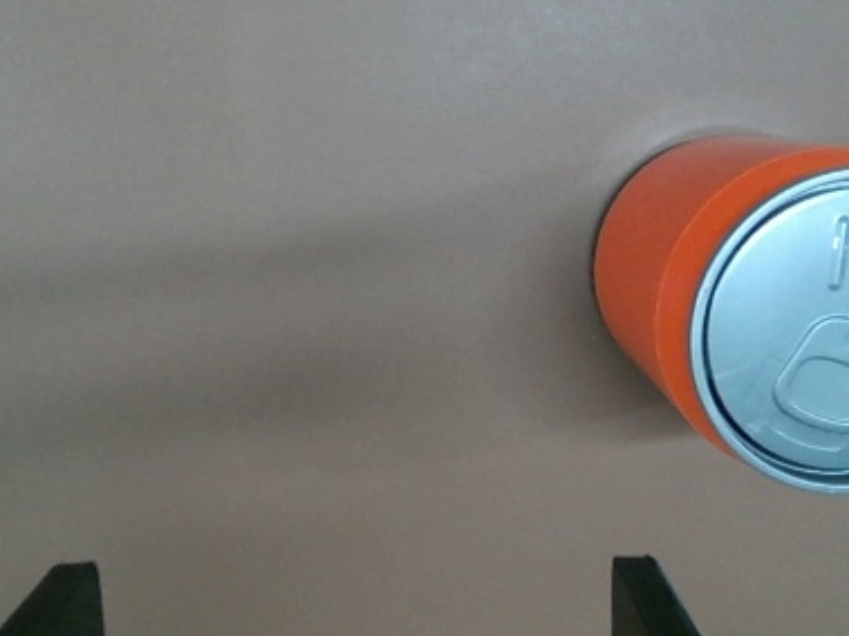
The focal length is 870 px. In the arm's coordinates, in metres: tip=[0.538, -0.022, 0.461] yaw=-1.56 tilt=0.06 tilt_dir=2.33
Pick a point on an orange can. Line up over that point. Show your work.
Orange can: at (816, 298)
Where the gripper would land: (420, 240)
Offset right in the image ≈ 0.198 m
Offset up in the image ≈ -0.003 m
Image right, in the arm's axes = (cos(yaw), sin(yaw)) = (cos(-1.56), sin(-1.56)) = (0.011, -1.000)
Image up, in the arm's axes = (-sin(yaw), cos(yaw)) = (1.000, 0.011)
Move = offset right × image right + offset up × image up = 0.198 × (0.011, -1.000) + (-0.003) × (1.000, 0.011) = (-0.001, -0.198) m
New position = tip + move = (0.538, -0.022) + (-0.001, -0.198) = (0.537, -0.220) m
Length of the move = √((-0.001)² + (-0.198)²) = 0.198 m
Lined up already (within 0.02 m)? 0.198 ≥ 0.02, so no
